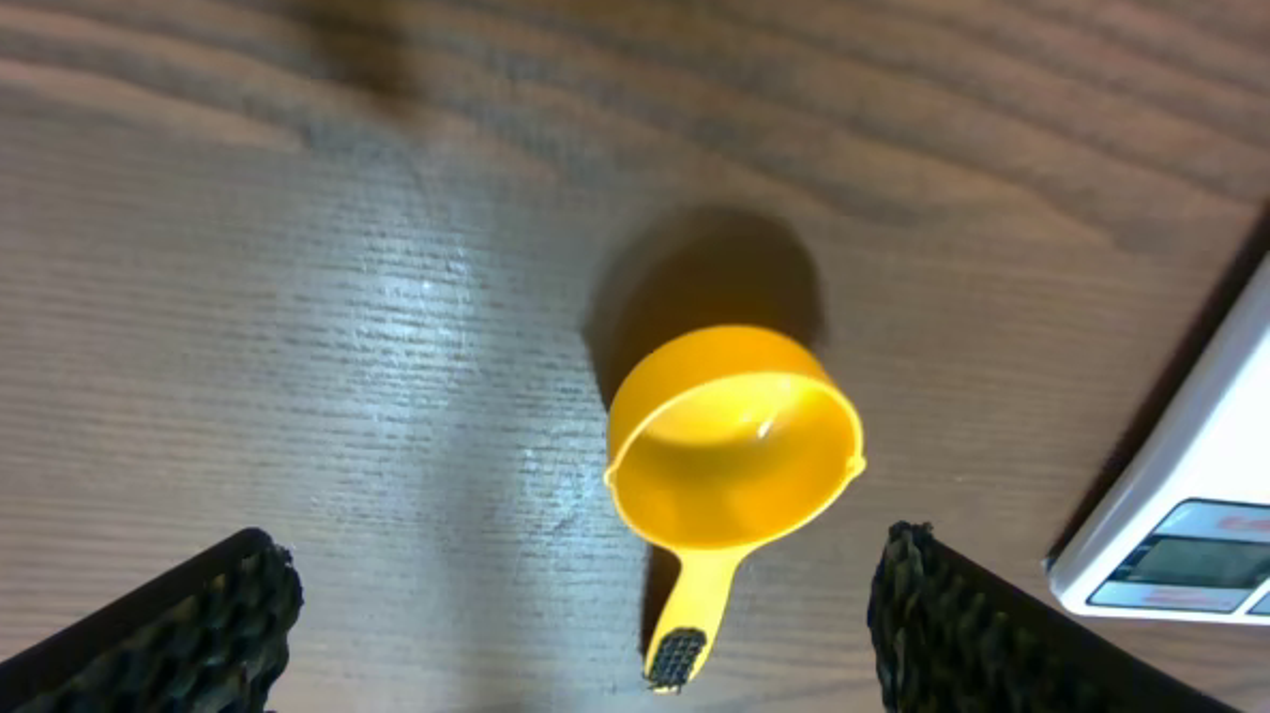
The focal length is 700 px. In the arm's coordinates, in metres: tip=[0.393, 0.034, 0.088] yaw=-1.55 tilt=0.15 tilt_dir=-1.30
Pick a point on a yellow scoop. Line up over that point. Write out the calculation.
Yellow scoop: pixel (735, 422)
Going straight down, the gripper lands at: (534, 308)
Gap right in the image: about 0.057 m
Gap up in the image: about -0.038 m
Image right, in the arm's axes = (cos(yaw), sin(yaw)) = (cos(-1.55), sin(-1.55)) = (0.021, -1.000)
Image up, in the arm's axes = (-sin(yaw), cos(yaw)) = (1.000, 0.021)
Move = gap right * image right + gap up * image up = 0.057 * (0.021, -1.000) + (-0.038) * (1.000, 0.021) = (-0.037, -0.058) m
Goal = tip + move = (0.393, 0.034) + (-0.037, -0.058) = (0.356, -0.024) m
Distance to move = sqrt((-0.037)^2 + (-0.058)^2) = 0.069 m
Already lined up (within 0.02 m)? 0.069 >= 0.02, so no
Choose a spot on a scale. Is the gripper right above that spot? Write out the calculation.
Scale: pixel (1163, 559)
Going straight down, the gripper lands at: (534, 308)
Gap right in the image: about 0.211 m
Gap up in the image: about -0.096 m
Image right, in the arm's axes = (cos(yaw), sin(yaw)) = (cos(-1.55), sin(-1.55)) = (0.021, -1.000)
Image up, in the arm's axes = (-sin(yaw), cos(yaw)) = (1.000, 0.021)
Move = gap right * image right + gap up * image up = 0.211 * (0.021, -1.000) + (-0.096) * (1.000, 0.021) = (-0.092, -0.213) m
Goal = tip + move = (0.393, 0.034) + (-0.092, -0.213) = (0.301, -0.179) m
Distance to move = sqrt((-0.092)^2 + (-0.213)^2) = 0.232 m
Lined up (within 0.02 m)? 0.232 >= 0.02, so no
